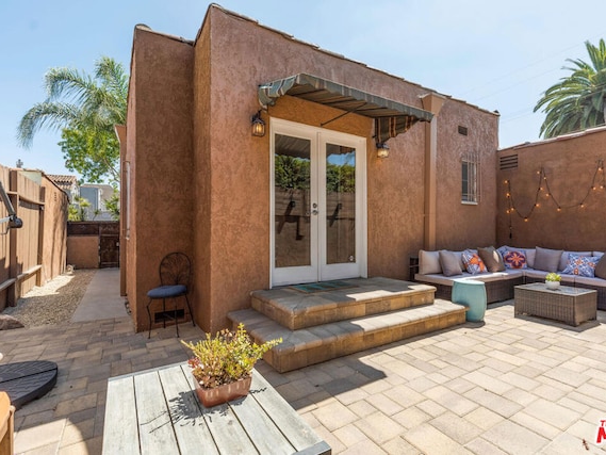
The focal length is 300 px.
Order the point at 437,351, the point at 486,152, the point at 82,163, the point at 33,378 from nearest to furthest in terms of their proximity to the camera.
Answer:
the point at 33,378 → the point at 437,351 → the point at 486,152 → the point at 82,163

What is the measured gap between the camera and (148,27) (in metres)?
4.51

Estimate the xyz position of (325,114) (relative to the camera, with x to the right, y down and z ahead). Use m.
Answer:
(0.37, -1.87, 4.93)

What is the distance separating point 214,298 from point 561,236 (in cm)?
770

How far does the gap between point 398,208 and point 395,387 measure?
12.4 ft

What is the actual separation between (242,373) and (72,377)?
2339 millimetres

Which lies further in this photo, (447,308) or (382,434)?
(447,308)

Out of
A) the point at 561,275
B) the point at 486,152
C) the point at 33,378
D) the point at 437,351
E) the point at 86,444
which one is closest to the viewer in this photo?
the point at 86,444

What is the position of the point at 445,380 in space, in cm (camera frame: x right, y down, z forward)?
(137, 147, 284)

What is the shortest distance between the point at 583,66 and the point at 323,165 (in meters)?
15.3

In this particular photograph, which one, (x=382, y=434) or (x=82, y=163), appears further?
(x=82, y=163)

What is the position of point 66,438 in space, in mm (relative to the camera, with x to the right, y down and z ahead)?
(-1679, 1498, 2136)

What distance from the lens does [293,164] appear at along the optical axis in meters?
4.72

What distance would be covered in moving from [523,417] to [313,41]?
5.42 m

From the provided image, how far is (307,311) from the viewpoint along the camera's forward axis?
3.54 meters

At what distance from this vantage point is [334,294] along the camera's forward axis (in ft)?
13.6

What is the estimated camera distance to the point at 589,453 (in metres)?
1.91

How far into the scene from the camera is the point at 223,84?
403 centimetres

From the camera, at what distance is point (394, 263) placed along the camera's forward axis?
5811 mm

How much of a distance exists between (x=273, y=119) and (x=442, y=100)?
13.7 feet

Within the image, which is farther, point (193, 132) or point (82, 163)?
point (82, 163)

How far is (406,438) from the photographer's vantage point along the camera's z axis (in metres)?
2.07

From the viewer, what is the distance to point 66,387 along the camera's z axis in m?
2.83
